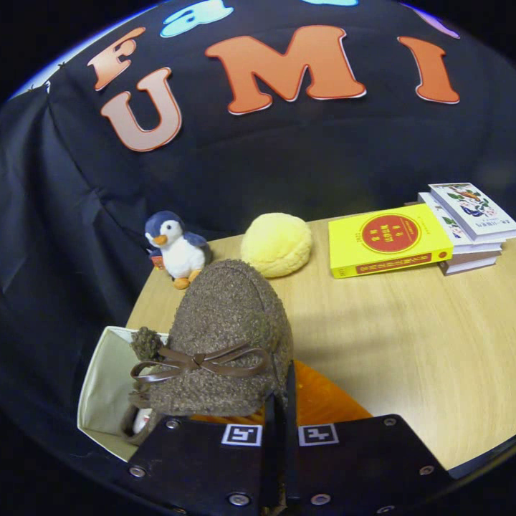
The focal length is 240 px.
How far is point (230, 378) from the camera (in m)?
0.10
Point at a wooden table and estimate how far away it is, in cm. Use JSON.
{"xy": [448, 345], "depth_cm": 31.4}
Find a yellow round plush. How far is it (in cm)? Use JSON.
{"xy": [276, 243], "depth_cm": 48.4}
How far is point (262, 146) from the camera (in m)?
0.57
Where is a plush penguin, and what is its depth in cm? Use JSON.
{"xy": [176, 247], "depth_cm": 55.8}
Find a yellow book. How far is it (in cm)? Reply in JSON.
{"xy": [388, 241], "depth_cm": 46.3}
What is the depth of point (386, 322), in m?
0.39
